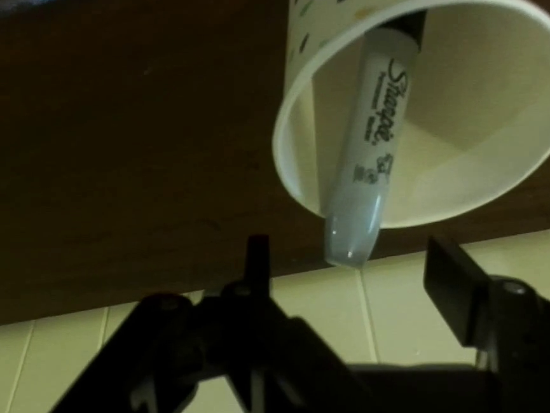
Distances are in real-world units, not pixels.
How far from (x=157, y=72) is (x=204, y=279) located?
0.219 meters

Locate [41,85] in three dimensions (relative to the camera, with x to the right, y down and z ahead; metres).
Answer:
(-0.125, -0.065, 0.247)

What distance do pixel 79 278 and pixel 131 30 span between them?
249 millimetres

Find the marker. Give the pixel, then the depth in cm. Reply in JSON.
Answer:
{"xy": [374, 119], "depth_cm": 16.3}

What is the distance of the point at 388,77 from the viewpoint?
0.161m

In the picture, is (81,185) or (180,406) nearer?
(180,406)

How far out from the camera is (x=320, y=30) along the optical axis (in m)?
0.129

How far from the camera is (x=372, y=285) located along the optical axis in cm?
40.7

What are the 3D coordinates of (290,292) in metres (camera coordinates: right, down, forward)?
(0.014, 0.078, 0.421)

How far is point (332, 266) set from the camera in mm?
421

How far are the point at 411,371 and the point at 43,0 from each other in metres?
0.220

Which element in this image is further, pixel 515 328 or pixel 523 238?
pixel 523 238

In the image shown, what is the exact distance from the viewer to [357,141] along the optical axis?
0.163m

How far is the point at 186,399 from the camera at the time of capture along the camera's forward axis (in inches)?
4.58

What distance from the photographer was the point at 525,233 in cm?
39.4

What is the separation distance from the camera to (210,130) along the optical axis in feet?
0.915

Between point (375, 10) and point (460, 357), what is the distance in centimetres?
31.0
